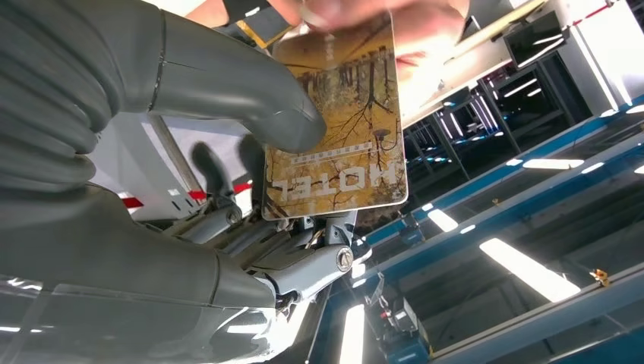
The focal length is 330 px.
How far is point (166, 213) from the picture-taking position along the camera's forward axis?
4.196 feet

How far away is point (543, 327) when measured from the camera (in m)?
1.855

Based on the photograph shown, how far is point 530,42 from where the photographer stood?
7.827ft

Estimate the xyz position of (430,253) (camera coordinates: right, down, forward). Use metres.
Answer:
(1.236, 0.767, 3.701)

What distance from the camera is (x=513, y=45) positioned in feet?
7.996

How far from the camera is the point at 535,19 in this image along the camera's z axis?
91.65 inches

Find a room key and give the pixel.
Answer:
(339, 128)

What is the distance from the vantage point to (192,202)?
53.53 inches

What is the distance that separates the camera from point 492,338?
73.80 inches

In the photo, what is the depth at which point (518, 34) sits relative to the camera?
7.879ft
